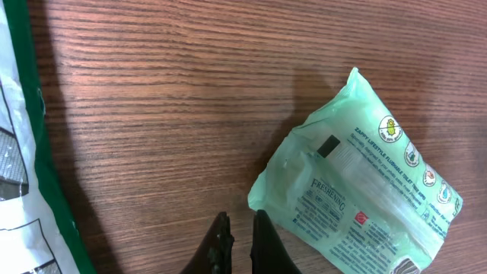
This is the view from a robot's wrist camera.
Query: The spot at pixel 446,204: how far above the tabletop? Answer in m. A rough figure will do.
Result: 0.03 metres
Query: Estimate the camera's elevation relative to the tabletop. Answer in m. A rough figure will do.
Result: 0.11 metres
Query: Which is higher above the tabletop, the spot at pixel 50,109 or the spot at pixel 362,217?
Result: The spot at pixel 362,217
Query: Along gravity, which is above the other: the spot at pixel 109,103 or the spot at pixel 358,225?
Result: The spot at pixel 358,225
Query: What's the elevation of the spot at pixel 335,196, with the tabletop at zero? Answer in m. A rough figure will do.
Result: 0.02 metres
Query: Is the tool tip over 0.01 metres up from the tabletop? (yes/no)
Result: Yes
